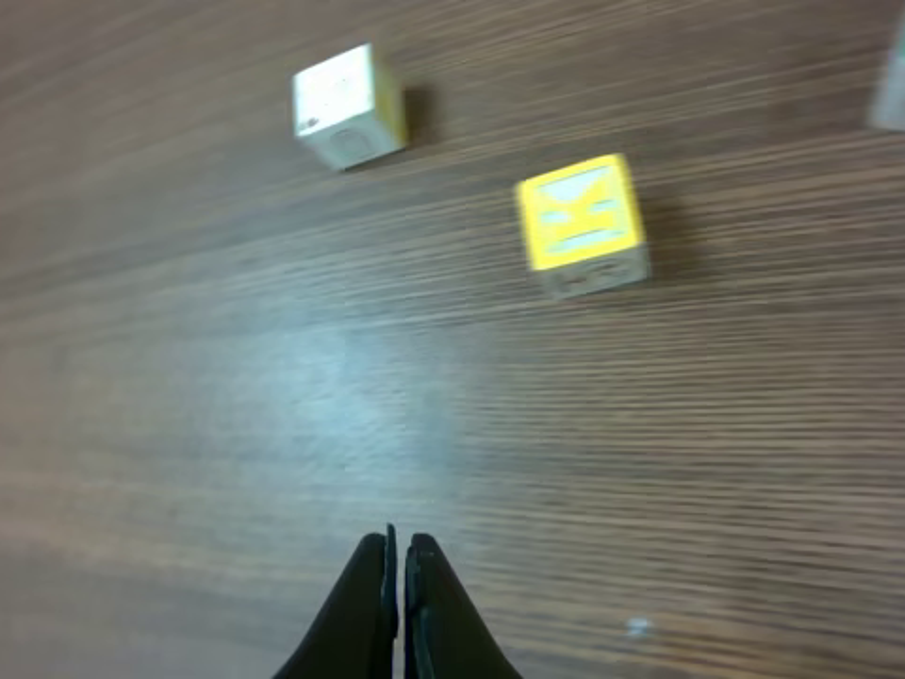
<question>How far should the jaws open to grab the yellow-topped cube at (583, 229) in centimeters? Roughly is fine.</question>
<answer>3 cm.</answer>
